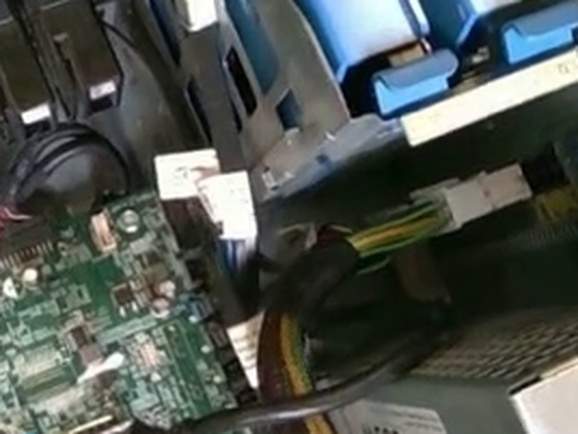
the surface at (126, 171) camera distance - 12 inches
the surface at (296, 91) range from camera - 8 inches
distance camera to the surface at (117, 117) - 13 inches
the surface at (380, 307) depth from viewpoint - 11 inches
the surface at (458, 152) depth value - 10 inches
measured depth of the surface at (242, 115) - 10 inches
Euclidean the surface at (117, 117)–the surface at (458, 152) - 5 inches
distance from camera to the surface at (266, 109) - 9 inches
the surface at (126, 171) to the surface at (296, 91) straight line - 5 inches
